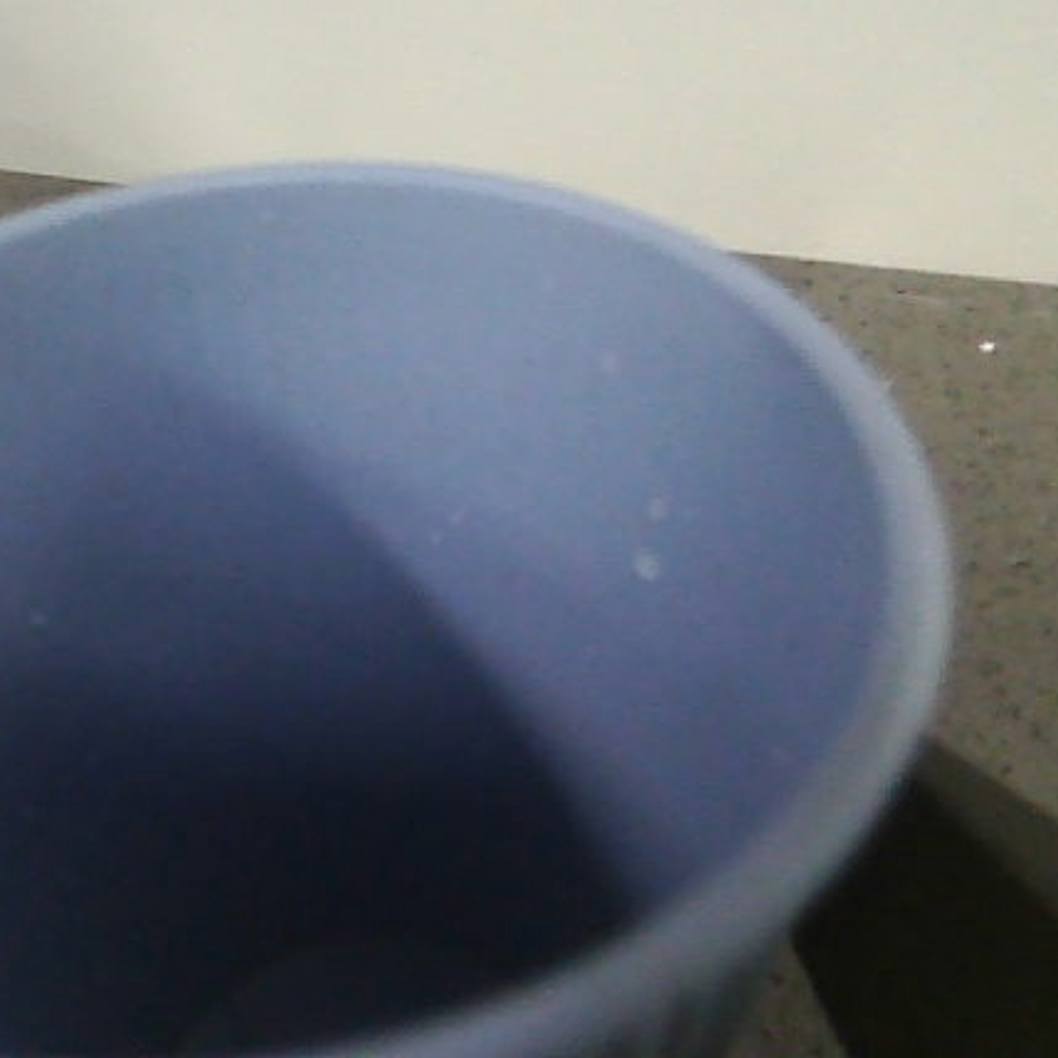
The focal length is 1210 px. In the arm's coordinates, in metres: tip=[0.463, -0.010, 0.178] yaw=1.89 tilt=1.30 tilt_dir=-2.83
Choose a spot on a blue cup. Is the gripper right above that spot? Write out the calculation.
Blue cup: pixel (356, 612)
Going straight down, the gripper lands at: (392, 1031)
Gap right in the picture ≈ -0.003 m
Gap up in the picture ≈ 0.015 m
Picture right, in the arm's axes = (cos(yaw), sin(yaw)) = (cos(1.89), sin(1.89)) = (-0.314, 0.949)
Picture up, in the arm's axes = (-sin(yaw), cos(yaw)) = (-0.949, -0.314)
Move = gap right × picture right + gap up × picture up = -0.003 × (-0.314, 0.949) + 0.015 × (-0.949, -0.314) = (-0.013, -0.008) m
New position = tip + move = (0.463, -0.010) + (-0.013, -0.008) = (0.450, -0.018) m
Length of the move = √((-0.013)² + (-0.008)²) = 0.015 m
Lined up (within 0.02 m)? 0.015 < 0.02, so yes
